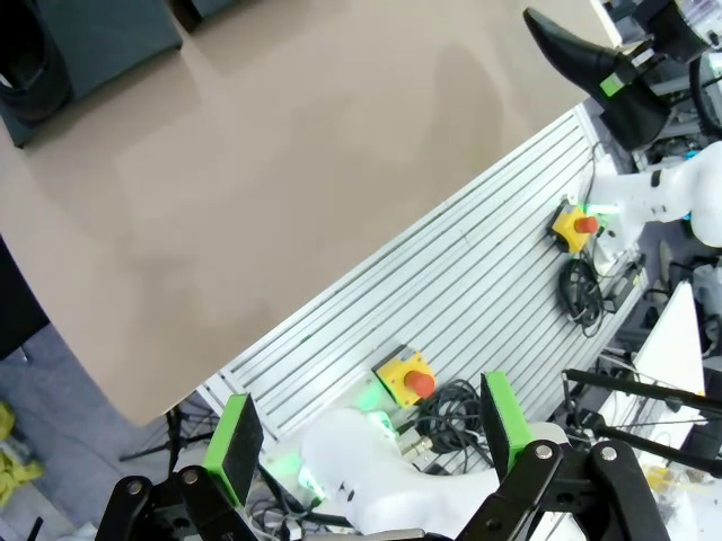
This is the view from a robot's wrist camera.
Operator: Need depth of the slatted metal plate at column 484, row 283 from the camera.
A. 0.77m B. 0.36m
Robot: A
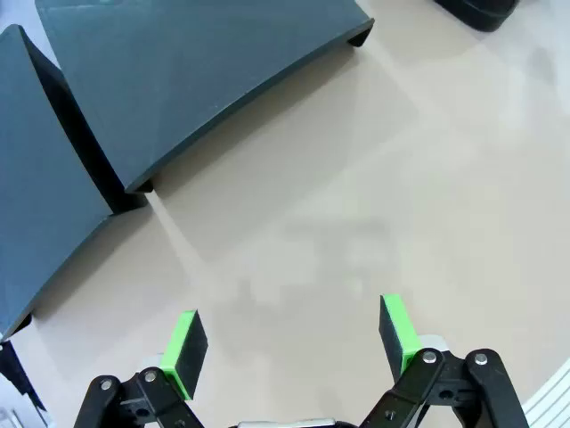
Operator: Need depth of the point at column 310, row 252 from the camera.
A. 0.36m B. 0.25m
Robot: B
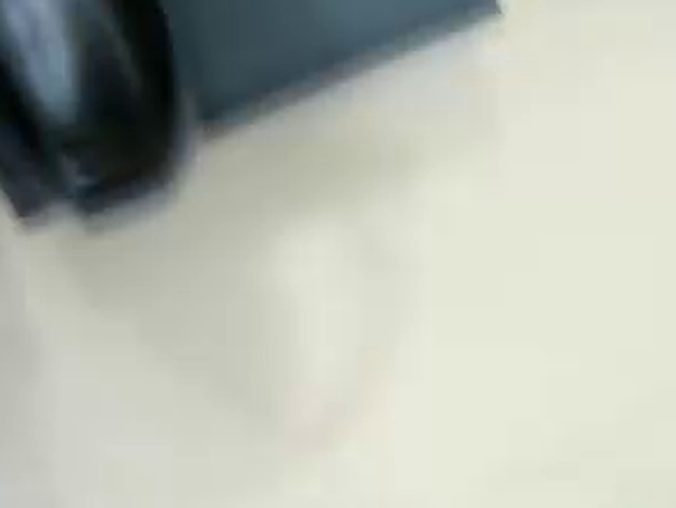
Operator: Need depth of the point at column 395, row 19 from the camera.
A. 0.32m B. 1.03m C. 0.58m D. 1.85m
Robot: A
